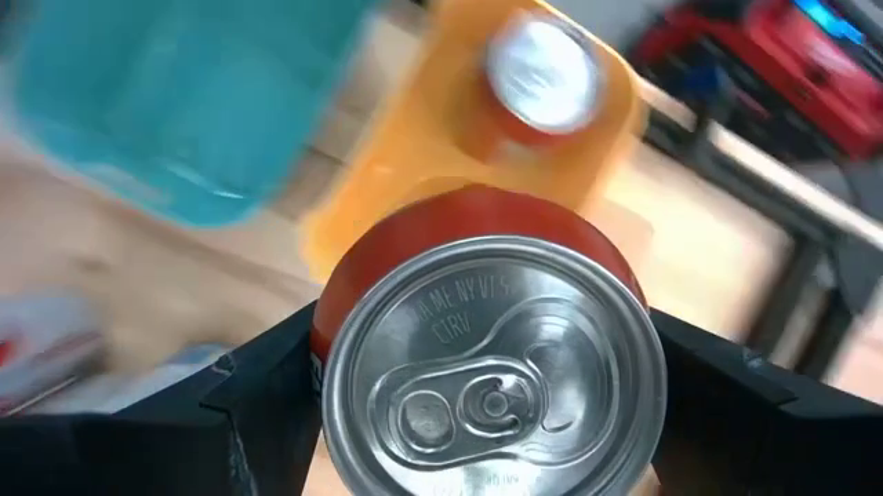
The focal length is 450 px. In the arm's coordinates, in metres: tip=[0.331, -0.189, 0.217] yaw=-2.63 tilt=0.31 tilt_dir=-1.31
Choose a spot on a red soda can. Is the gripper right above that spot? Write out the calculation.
Red soda can: pixel (482, 365)
Going straight down, the gripper lands at: (482, 322)
Gap right in the image ≈ -0.007 m
Gap up in the image ≈ 0.002 m
Image right, in the arm's axes = (cos(yaw), sin(yaw)) = (cos(-2.63), sin(-2.63)) = (-0.872, -0.490)
Image up, in the arm's axes = (-sin(yaw), cos(yaw)) = (0.490, -0.872)
Move = gap right × image right + gap up × image up = -0.007 × (-0.872, -0.490) + 0.002 × (0.490, -0.872) = (0.007, 0.002) m
Target = tip + move = (0.331, -0.189) + (0.007, 0.002) = (0.338, -0.187) m
Length of the move = √(0.007² + 0.002²) = 0.007 m
Lined up (within 0.02 m)? 0.007 < 0.02, so yes
